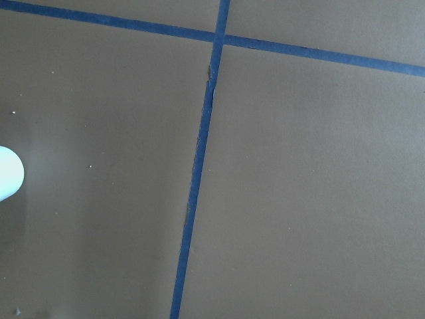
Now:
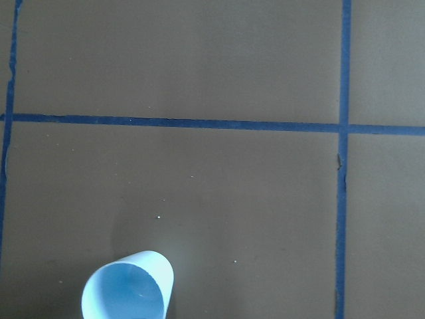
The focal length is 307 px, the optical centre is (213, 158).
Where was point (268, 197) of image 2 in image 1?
[131, 103]
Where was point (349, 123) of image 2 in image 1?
[226, 33]
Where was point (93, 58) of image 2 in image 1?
out of view
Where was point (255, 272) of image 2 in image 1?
[111, 179]
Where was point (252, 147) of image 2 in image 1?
[120, 47]
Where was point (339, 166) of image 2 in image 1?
[209, 79]
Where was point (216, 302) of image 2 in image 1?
[68, 205]
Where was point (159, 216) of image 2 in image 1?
[14, 112]
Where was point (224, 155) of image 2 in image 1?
[89, 53]
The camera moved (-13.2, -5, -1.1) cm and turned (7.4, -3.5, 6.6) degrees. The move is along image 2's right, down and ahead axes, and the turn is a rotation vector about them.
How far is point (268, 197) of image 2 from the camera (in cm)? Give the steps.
Same point in image 1: (131, 103)
Lens distortion: small
With the camera's turn undone = (131, 103) rotated by (-7.4, 3.5, -6.6) degrees = (148, 152)
Disparity in x = 148 - 268 = -120 px
Pixels from centre = 148 - 213 = -65 px
Depth = (focal length · move right - pixels from centre · move ahead) / disparity = (307 · (-13.2) - (-65) · (-1.1)) / (-120) = (-4052.4 - 71.5) / (-120) = -4123.9 / (-120) = 34.4 cm
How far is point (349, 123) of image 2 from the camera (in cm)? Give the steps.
Same point in image 1: (226, 33)
Lens distortion: small
With the camera's turn undone = (226, 33) rotated by (-7.4, 3.5, -6.6) degrees = (232, 75)
Disparity in x = 232 - 349 = -117 px
Pixels from centre = 232 - 213 = 19 px
Depth = (focal length · move right - pixels from centre · move ahead) / disparity = (307 · (-13.2) - 19 · (-1.1)) / (-117) = (-4052.4 - (-20.9)) / (-117) = -4031.5 / (-117) = 34.5 cm
